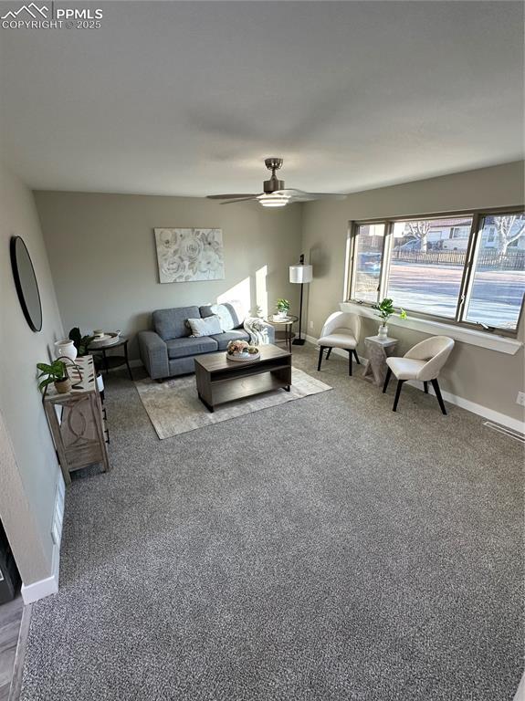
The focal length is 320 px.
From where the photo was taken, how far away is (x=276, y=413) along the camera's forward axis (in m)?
3.46

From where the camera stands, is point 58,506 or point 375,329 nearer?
point 58,506

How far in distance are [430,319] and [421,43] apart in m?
3.24

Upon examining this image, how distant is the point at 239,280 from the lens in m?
5.32

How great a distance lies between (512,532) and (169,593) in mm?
2099

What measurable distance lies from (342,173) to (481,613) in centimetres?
342

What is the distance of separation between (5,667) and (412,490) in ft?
8.09

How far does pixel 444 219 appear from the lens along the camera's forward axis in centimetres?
356

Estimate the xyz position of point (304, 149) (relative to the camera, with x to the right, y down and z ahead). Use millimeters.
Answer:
(289, -1387, 2209)

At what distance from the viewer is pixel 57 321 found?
3.91 meters

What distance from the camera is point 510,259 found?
301cm

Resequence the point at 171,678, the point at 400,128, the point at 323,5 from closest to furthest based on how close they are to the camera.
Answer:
the point at 323,5
the point at 171,678
the point at 400,128

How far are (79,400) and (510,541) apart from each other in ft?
9.90

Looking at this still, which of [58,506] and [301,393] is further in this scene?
[301,393]

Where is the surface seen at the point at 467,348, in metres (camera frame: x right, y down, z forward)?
(2.16, -0.02, 3.38)

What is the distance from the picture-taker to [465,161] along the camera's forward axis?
270cm

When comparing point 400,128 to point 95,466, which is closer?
point 400,128

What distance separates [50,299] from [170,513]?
285 centimetres

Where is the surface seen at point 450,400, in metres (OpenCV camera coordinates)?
(2.12, 0.56, 3.61)

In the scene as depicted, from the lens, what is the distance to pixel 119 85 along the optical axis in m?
1.28

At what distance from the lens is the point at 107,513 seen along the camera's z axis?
2209mm

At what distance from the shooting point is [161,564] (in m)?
1.86

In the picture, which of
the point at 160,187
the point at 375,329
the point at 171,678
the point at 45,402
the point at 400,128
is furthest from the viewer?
the point at 375,329
